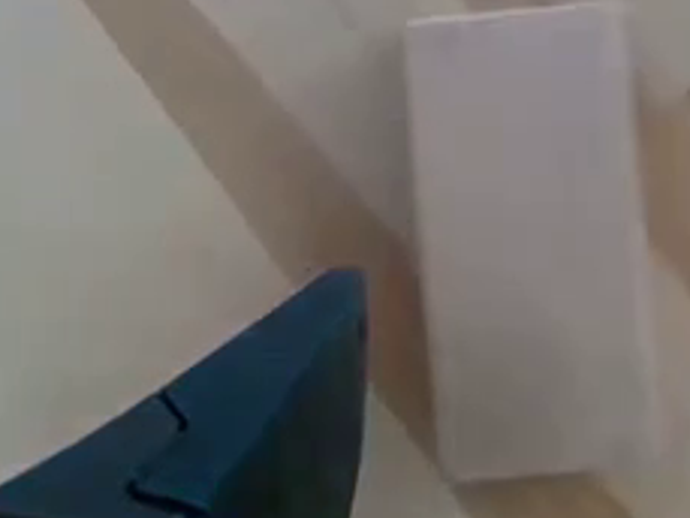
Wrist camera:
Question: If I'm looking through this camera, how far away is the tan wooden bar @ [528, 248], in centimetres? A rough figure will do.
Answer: 14 centimetres

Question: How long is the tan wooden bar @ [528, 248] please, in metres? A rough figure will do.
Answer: 0.07 metres

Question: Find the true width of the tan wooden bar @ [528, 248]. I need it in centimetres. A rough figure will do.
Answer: 3 centimetres

